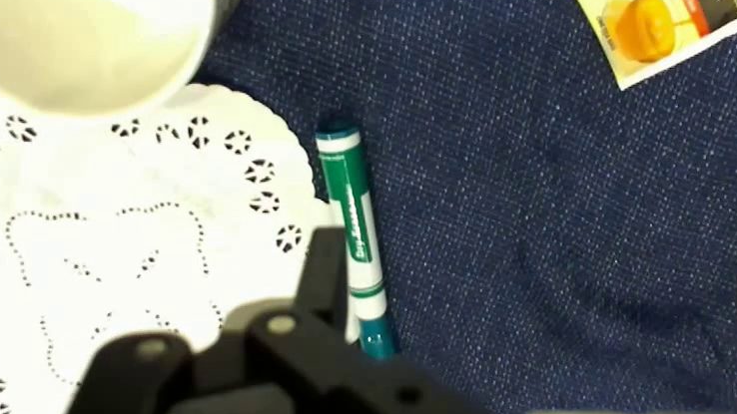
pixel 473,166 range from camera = 0.334 m
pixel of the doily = 139,209
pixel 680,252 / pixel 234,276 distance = 0.215 m
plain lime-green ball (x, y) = No plain lime-green ball in view
